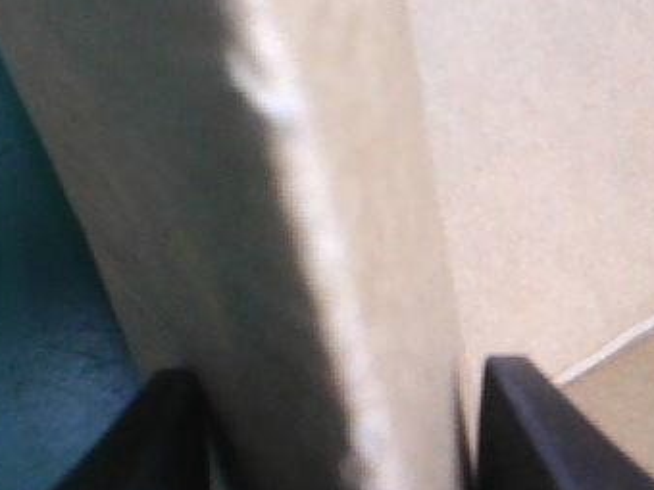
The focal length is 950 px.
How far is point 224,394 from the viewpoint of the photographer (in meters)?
0.109

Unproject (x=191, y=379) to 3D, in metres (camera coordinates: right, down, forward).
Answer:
(-0.016, 0.016, 0.113)

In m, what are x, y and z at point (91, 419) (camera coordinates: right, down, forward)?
(-0.053, 0.039, 0.217)

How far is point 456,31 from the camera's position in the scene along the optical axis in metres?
0.226

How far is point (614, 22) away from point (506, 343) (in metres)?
0.088

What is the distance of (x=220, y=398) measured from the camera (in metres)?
0.111

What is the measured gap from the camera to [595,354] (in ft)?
0.857

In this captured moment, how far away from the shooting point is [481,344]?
246 mm

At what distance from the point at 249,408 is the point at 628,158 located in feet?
0.588

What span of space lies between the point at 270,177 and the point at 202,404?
0.154ft

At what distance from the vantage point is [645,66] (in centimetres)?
25.1

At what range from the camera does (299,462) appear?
0.098m

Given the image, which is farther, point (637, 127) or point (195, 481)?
point (637, 127)

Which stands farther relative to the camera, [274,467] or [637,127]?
[637,127]

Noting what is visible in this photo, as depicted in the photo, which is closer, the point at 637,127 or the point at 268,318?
the point at 268,318

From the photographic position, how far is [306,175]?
0.243 ft

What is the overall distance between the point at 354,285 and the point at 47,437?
153mm

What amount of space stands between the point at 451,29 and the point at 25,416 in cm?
13.1

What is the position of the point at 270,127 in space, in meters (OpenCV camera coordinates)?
(-0.004, -0.009, 0.071)

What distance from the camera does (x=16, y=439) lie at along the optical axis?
0.212 meters
